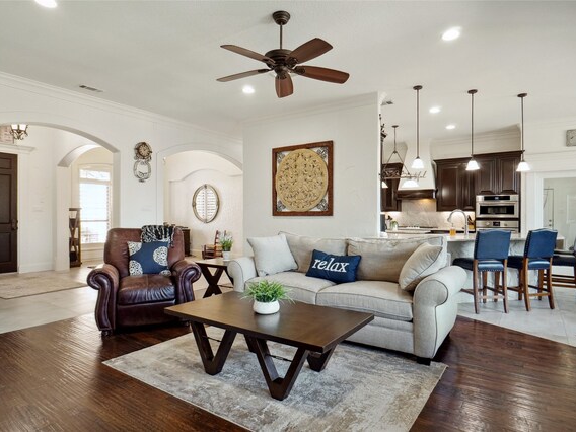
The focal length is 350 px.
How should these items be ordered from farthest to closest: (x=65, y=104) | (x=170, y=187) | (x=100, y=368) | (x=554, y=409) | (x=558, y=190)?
1. (x=170, y=187)
2. (x=558, y=190)
3. (x=65, y=104)
4. (x=100, y=368)
5. (x=554, y=409)

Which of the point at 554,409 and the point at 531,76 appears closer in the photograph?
the point at 554,409

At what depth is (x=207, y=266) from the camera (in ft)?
16.1

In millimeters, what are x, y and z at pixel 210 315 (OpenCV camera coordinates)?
(-555, 714, 2525)

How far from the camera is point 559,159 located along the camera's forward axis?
20.3 ft

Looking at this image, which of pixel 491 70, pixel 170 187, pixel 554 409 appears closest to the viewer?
pixel 554 409

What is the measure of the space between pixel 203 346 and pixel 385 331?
1.51 metres

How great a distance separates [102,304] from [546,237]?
17.0 ft

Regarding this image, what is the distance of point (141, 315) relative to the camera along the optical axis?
3.66 meters

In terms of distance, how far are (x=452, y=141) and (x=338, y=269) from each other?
559cm

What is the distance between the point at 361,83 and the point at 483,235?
242 cm

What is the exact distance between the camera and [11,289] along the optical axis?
5.61 m

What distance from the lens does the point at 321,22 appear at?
10.3 ft

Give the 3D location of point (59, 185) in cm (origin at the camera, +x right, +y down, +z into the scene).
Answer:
(-490, -66, 759)

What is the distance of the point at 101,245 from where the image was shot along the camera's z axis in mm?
9216

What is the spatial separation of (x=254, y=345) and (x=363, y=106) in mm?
3907

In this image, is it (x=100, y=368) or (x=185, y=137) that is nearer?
(x=100, y=368)

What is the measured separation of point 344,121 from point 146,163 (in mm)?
3421

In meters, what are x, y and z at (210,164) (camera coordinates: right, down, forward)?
(-2.17, -1.43, 9.88)

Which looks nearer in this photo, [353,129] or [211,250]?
[353,129]

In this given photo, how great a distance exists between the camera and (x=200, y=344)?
2707 millimetres

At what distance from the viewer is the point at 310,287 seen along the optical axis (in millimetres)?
3456

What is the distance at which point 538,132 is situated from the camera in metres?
6.35
